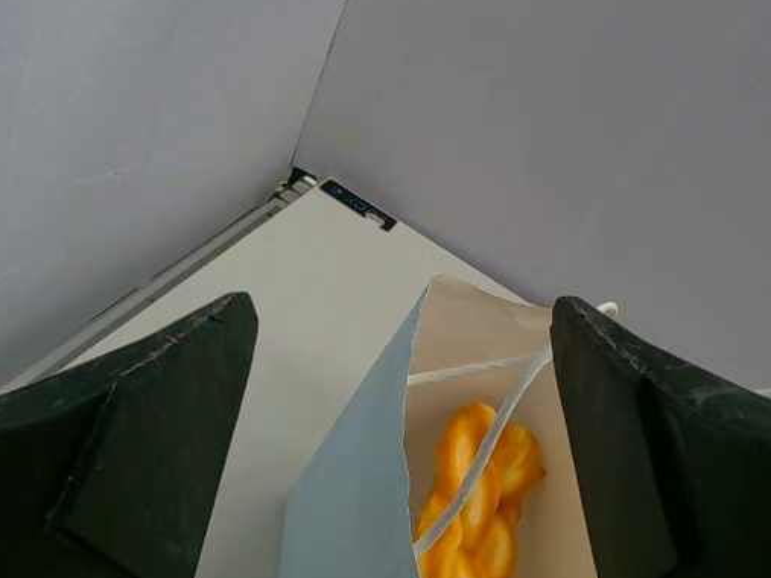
Tell me the sideways offset of the shiny golden toy croissant at <469, 563> relative to the end effector.
A. left 31 mm B. right 31 mm
B. right 31 mm
How far is the shiny golden toy croissant at <469, 563> from where the picture was taken?
A. 318 mm B. 512 mm
A. 318 mm
